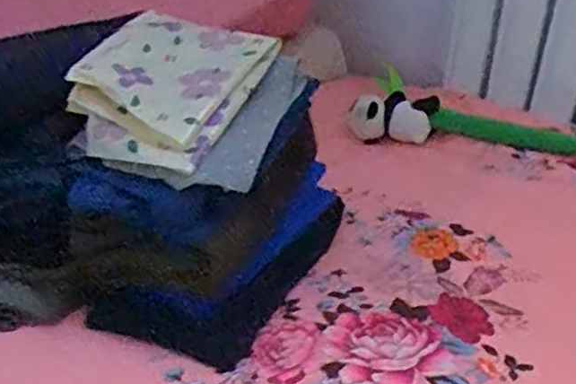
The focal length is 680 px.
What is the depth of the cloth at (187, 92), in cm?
70.3
